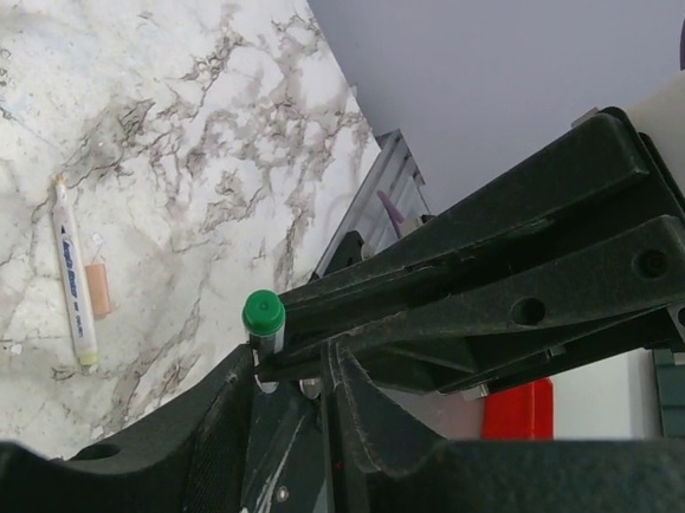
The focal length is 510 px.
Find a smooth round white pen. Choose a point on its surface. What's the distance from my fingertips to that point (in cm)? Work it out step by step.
Where the fingertips would meet: at (287, 353), depth ~ 14.9 cm
Smooth round white pen: at (65, 227), depth ~ 29.9 cm
Ahead = object depth - fingertip depth = 29.9 - 14.9 = 15.0 cm
Right of the fingertips ~ -13.7 cm
Down from the fingertips ~ -5.5 cm
Straight-line distance = sqrt(ahead**2 + right**2 + down**2) = sqrt(15.0**2 + (-13.7)**2 + (-5.5)**2) = 21.0 cm
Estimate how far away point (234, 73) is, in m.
0.45
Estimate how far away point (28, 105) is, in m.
0.29
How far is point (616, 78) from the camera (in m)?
0.56
